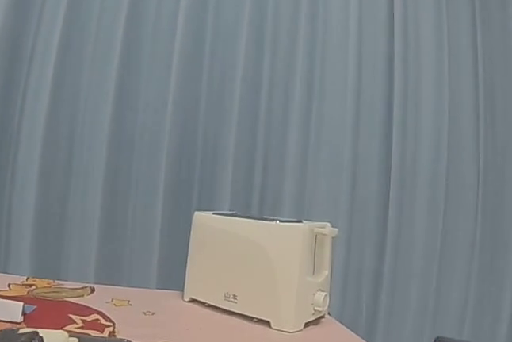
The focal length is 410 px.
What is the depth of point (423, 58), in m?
1.499
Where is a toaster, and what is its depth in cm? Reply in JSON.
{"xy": [265, 268], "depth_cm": 60.7}
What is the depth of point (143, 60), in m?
1.279
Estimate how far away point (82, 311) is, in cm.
56.2
